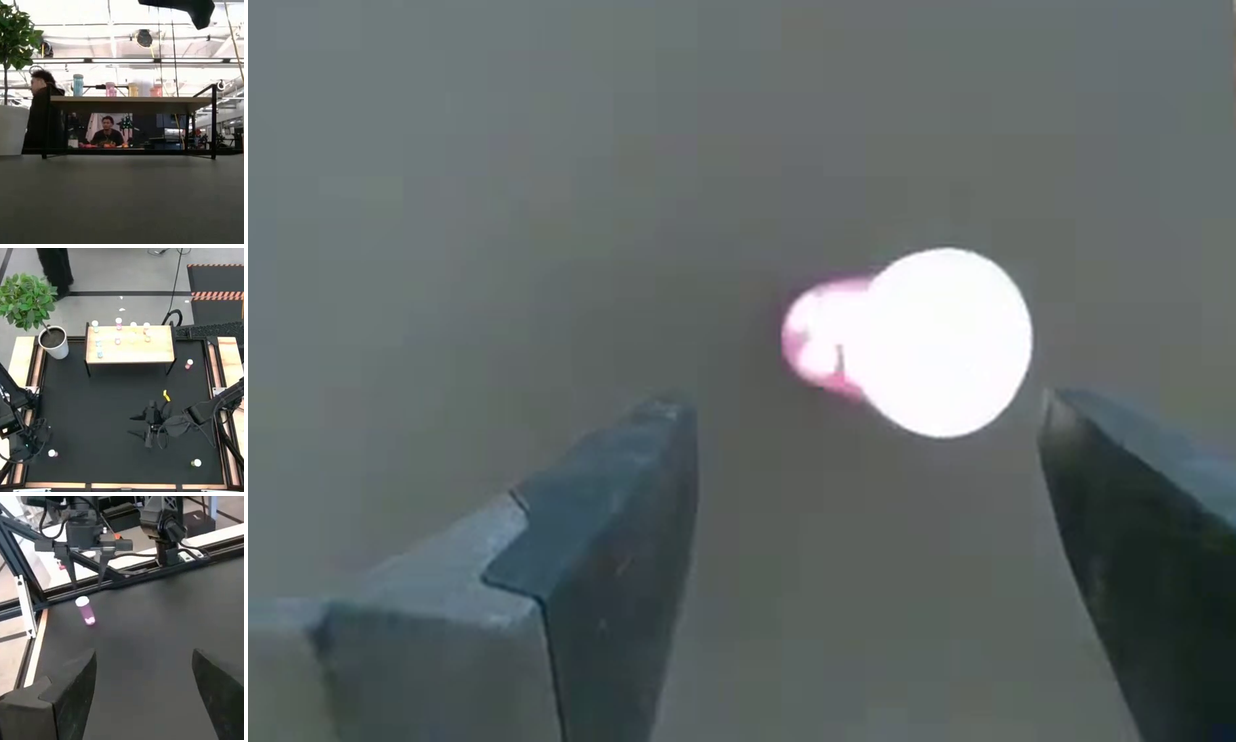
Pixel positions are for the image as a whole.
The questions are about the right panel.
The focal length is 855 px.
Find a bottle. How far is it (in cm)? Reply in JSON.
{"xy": [910, 345], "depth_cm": 12.1}
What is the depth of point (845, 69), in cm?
18.4
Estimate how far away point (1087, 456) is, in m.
0.089
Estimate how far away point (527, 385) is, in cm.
16.4
